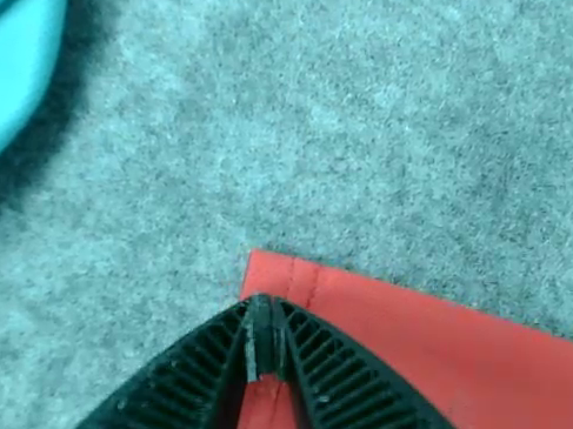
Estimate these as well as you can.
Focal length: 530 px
what is distance between the surface at [15, 200] and the surface at [266, 67]
Report lengths in cm.
=> ~7.2 cm
what is distance between the surface at [377, 297] and the surface at [2, 335]
Report lengths in cm.
=> ~9.4 cm
what is distance between the surface at [485, 424] and the surface at [474, 402]
Report lengths in cm.
=> ~0.7 cm
From the camera, how far is the surface at [474, 402] in cm?
=> ~14.3 cm
what is distance of the surface at [270, 350] to the camera
Report lengths in cm.
=> ~12.0 cm
Is the surface at [377, 297] less than 8.7 cm away from where the picture was taken? (yes/no)
=> no
Find the depth of the surface at [266, 67]. Report lengths in cm.
=> ~14.4 cm
